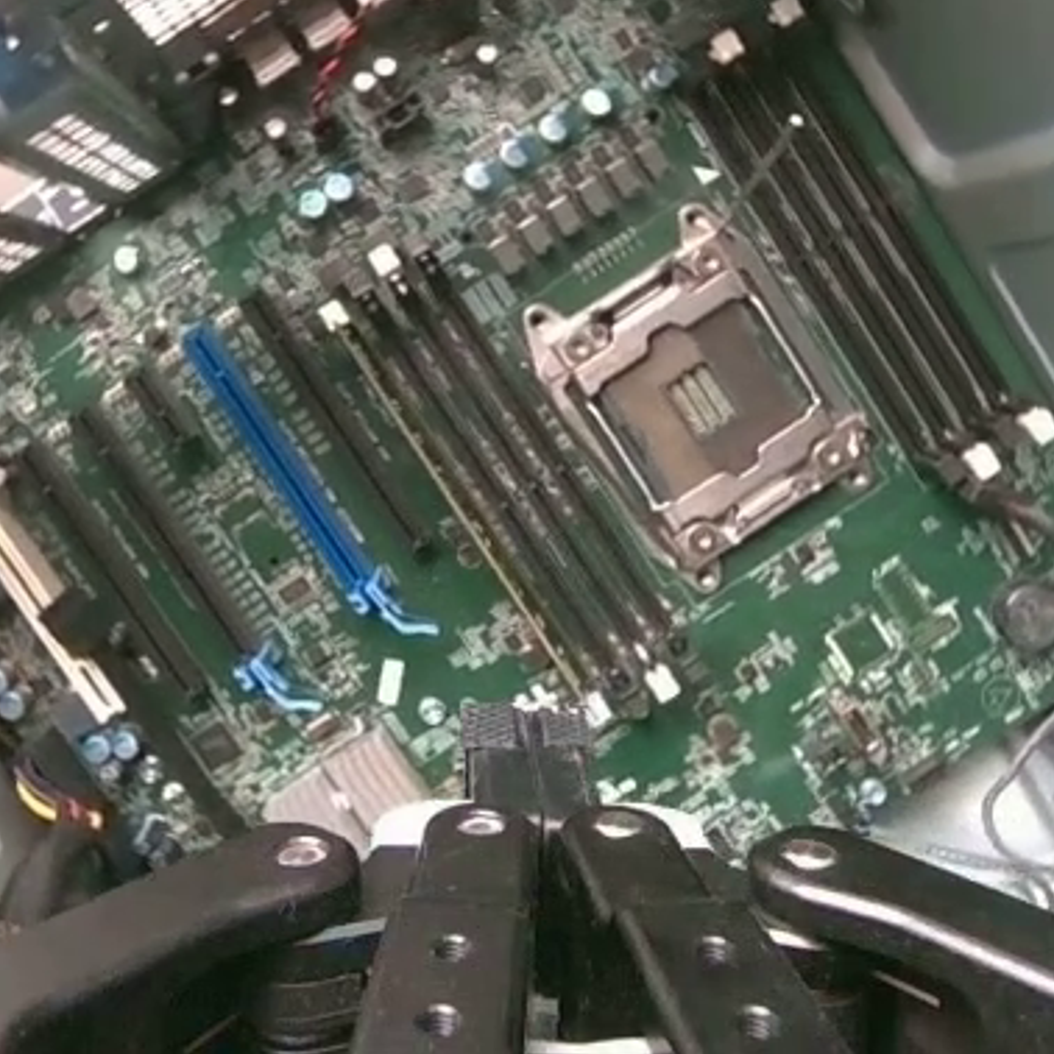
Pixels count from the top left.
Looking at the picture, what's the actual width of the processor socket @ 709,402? About 0.075m
